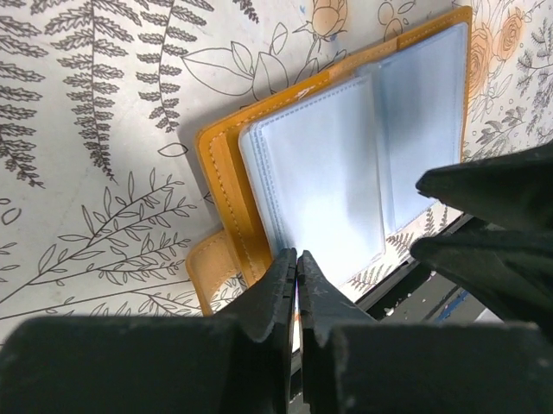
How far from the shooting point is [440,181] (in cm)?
16.1

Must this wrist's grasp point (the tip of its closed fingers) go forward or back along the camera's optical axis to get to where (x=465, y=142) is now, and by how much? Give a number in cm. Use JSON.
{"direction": "forward", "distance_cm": 8.2}

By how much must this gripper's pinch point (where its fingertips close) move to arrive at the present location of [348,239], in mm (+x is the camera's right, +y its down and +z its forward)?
(26, -5, 22)

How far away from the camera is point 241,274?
155mm

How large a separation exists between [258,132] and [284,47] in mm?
33

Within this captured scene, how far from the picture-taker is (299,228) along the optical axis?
14.8cm

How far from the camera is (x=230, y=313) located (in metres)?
0.084

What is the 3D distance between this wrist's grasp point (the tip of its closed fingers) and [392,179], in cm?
6.7

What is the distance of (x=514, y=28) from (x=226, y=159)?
21.1cm

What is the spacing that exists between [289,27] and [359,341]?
0.399 ft

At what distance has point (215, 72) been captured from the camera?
0.119 meters

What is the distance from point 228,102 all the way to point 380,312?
181 mm

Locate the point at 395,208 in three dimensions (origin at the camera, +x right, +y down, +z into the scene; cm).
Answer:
(6.2, 0.1, 18.9)

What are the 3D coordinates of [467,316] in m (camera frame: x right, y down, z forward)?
(0.180, 0.103, 0.337)

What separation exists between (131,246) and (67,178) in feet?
0.096

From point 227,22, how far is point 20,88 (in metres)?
0.059

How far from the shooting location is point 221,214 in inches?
5.14

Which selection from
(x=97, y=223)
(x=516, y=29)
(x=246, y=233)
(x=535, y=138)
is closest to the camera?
(x=97, y=223)

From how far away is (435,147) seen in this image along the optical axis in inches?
7.59

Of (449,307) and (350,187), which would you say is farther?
(449,307)

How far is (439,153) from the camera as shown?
0.643 feet

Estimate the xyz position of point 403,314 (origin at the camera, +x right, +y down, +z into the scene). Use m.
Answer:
(0.092, 0.078, 0.261)

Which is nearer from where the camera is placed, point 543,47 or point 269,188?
point 269,188

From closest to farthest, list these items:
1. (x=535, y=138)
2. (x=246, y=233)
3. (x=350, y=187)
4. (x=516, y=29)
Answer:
(x=246, y=233) → (x=350, y=187) → (x=516, y=29) → (x=535, y=138)

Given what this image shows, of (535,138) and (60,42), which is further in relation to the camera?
(535,138)

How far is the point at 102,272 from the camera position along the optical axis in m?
0.120

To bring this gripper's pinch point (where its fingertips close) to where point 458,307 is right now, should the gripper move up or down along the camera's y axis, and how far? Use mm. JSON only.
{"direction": "down", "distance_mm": 69}
